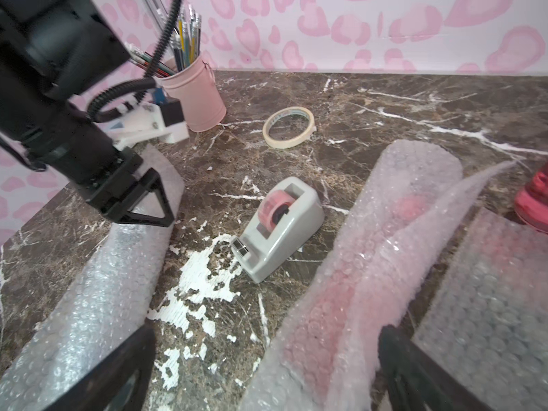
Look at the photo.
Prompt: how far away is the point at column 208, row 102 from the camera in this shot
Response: Maybe 18.0 inches.

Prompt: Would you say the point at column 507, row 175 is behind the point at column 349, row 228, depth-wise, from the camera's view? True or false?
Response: true

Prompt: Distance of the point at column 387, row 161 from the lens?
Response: About 9.5 inches from the camera.

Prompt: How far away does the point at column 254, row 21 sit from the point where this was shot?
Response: Depth: 20.7 inches.

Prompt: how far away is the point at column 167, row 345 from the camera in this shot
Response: About 10.3 inches from the camera.

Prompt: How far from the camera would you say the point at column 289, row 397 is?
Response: 6.0 inches, roughly.

